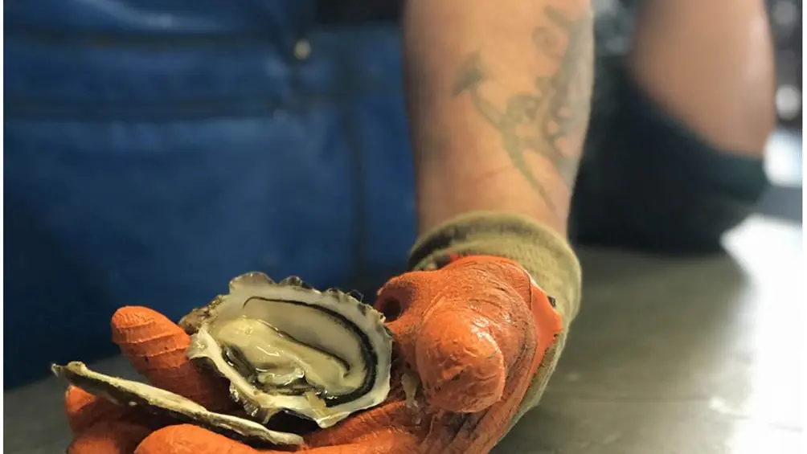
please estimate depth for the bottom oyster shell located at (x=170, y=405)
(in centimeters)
about 40.5 centimeters
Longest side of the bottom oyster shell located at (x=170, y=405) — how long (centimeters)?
about 9.5 centimeters
